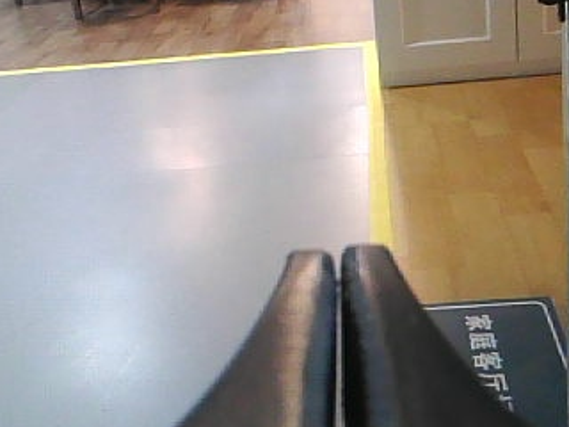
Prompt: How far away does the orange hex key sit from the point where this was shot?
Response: I can't find the orange hex key in this picture.

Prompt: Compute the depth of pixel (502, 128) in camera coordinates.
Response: 8.2 feet

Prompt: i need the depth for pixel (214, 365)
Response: 5.6 feet

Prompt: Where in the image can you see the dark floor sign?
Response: (498, 362)

